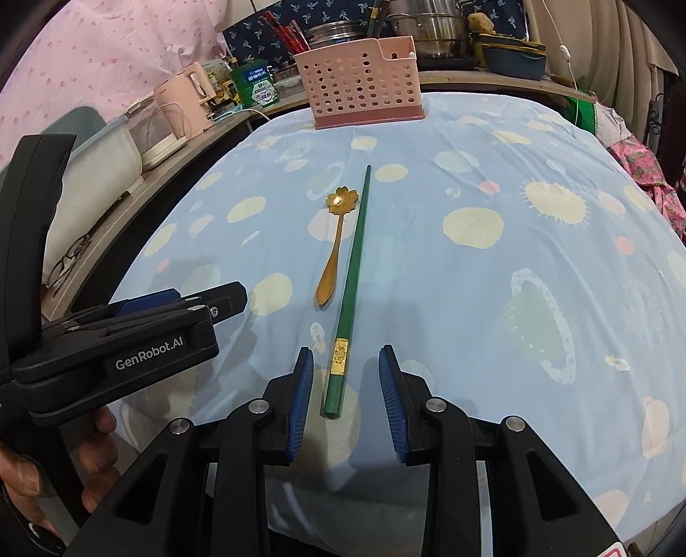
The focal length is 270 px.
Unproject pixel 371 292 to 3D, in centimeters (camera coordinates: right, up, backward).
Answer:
(1.6, -0.8, -15.7)

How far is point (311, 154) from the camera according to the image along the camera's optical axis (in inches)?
12.48

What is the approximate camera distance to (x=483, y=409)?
9.8 centimetres

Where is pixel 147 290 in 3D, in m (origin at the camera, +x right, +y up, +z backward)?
(-0.208, -0.011, -0.230)

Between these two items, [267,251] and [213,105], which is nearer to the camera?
[267,251]

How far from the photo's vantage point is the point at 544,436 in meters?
0.08

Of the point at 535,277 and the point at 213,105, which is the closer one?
the point at 535,277

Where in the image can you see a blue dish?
(512, 58)

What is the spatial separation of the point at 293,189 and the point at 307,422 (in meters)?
0.23

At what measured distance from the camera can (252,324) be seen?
0.16 metres

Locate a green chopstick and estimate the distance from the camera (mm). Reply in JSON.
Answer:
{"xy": [352, 283], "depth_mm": 161}

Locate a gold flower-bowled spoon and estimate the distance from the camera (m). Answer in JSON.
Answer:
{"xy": [335, 249], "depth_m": 0.189}

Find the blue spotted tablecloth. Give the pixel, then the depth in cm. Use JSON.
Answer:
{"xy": [494, 301], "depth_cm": 13.1}

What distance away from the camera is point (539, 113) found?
0.33 m

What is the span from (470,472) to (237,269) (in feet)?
0.67

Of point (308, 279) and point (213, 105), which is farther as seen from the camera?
point (213, 105)

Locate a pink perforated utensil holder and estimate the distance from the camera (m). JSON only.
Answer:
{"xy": [361, 96], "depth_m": 0.349}

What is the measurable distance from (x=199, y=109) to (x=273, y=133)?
0.46 m

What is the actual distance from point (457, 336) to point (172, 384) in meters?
0.18

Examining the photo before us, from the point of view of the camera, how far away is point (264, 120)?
0.74 m

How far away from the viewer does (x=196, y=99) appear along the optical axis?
0.61 metres

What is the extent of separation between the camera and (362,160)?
10.81 inches
